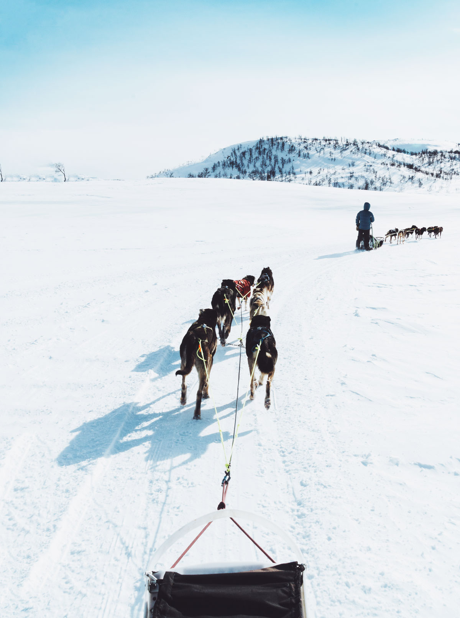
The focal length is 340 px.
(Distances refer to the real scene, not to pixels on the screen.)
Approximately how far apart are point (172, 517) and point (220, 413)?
1451 mm

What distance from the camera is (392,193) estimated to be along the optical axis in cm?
3506

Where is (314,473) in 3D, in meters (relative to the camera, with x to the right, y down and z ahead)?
(0.74, 1.45, 3.03)

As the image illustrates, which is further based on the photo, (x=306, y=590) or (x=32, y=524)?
(x=32, y=524)

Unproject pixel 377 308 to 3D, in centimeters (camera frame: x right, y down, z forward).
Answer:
(313, -1, 727)

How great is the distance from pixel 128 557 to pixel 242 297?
5.29 meters

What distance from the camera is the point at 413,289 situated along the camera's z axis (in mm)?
8727

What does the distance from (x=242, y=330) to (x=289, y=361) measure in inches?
66.2

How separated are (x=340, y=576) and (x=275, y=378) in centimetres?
262

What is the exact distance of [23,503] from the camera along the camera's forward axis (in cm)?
280

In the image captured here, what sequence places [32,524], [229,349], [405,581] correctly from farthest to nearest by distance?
[229,349], [32,524], [405,581]

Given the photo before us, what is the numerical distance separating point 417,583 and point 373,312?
5525mm

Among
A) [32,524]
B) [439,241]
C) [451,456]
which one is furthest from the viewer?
[439,241]

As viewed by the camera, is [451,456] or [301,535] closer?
[301,535]

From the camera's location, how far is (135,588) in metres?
2.17

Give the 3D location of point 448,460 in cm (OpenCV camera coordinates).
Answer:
(197, 137, 310)

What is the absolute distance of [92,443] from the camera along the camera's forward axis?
349 cm

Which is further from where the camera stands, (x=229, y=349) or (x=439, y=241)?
(x=439, y=241)

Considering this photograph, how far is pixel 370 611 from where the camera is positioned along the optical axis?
6.57ft

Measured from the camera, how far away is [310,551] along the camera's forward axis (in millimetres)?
2348

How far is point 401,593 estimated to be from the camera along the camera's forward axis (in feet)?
6.79

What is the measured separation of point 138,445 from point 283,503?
1.55 metres

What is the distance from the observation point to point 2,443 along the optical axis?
347 centimetres
